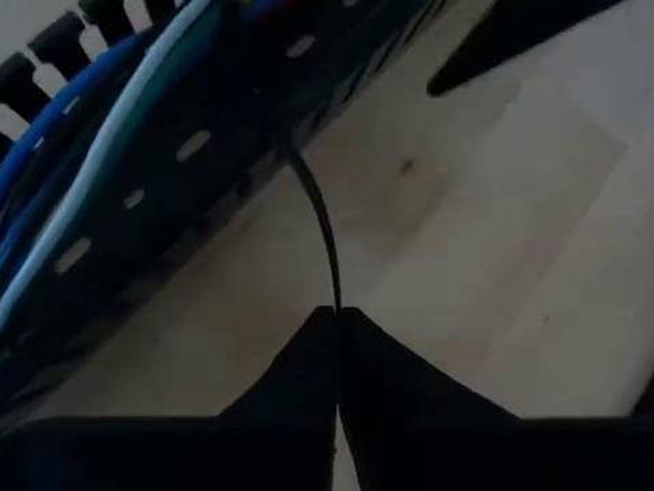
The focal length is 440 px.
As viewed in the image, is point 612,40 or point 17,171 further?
point 612,40

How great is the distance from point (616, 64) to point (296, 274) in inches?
5.69

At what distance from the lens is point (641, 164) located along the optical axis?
0.549ft

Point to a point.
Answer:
[334,303]

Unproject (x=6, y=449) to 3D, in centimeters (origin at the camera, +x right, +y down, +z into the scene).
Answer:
(-2.6, 1.6, 3.3)

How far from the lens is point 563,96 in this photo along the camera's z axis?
0.545 feet

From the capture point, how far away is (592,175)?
0.536 ft

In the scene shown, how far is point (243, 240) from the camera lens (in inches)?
5.48

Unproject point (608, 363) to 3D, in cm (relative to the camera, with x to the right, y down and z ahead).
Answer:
(9.5, 4.0, 15.4)

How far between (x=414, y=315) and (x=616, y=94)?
4.49 inches

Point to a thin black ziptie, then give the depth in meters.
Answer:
(327,233), 0.144 meters

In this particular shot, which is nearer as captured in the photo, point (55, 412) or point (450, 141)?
point (55, 412)

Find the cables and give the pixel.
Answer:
[64, 162]

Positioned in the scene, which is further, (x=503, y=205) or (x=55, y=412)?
(x=503, y=205)

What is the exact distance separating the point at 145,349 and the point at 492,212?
12.2cm

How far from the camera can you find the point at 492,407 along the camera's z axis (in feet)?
0.21

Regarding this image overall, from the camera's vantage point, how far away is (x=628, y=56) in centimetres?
17.3

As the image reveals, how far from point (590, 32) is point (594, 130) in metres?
0.04

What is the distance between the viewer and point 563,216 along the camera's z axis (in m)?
0.16

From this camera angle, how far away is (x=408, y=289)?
146 mm
